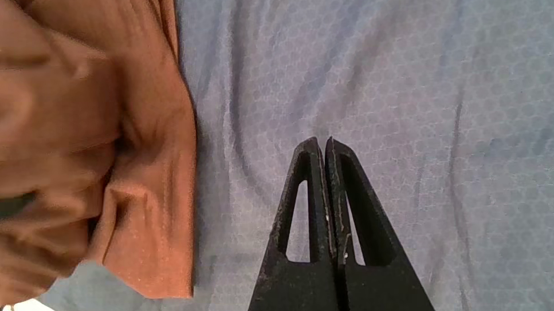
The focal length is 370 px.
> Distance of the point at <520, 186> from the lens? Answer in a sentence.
The point at <520, 186> appears at a camera distance of 7.2 inches.
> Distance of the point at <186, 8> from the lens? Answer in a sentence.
The point at <186, 8> appears at a camera distance of 10.4 inches.
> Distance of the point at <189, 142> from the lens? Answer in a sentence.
The point at <189, 142> appears at a camera distance of 10.4 inches.
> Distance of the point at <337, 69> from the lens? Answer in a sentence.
The point at <337, 69> appears at a camera distance of 8.4 inches.
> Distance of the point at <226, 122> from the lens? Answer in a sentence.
The point at <226, 122> appears at a camera distance of 9.8 inches.
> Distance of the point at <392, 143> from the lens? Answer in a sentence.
The point at <392, 143> appears at a camera distance of 8.2 inches.
